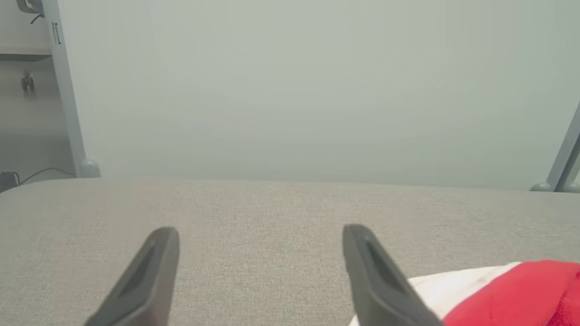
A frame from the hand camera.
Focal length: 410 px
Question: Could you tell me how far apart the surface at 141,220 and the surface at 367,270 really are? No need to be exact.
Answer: Straight-line distance, the surface at 141,220 to the surface at 367,270: 384 millimetres.

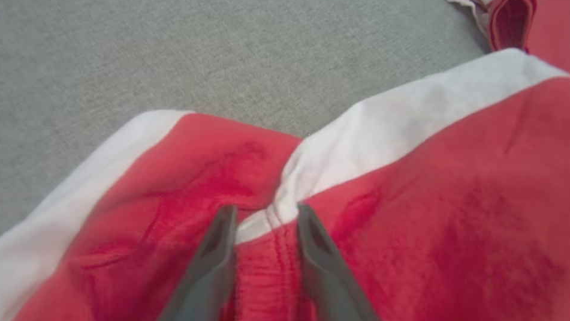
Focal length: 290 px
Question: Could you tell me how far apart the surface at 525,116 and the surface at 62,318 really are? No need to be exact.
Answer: Straight-line distance, the surface at 525,116 to the surface at 62,318: 174 millimetres.

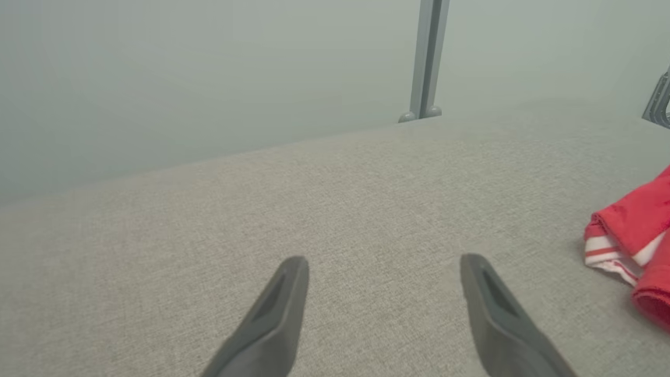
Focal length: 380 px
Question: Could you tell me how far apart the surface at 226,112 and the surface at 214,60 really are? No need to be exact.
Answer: Straight-line distance, the surface at 226,112 to the surface at 214,60: 81 millimetres.

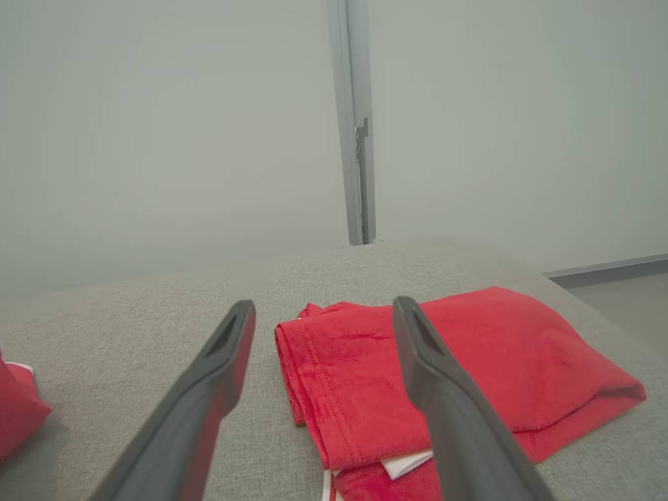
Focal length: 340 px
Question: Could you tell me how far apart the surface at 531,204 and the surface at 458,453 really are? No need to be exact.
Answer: Straight-line distance, the surface at 531,204 to the surface at 458,453: 912 millimetres.

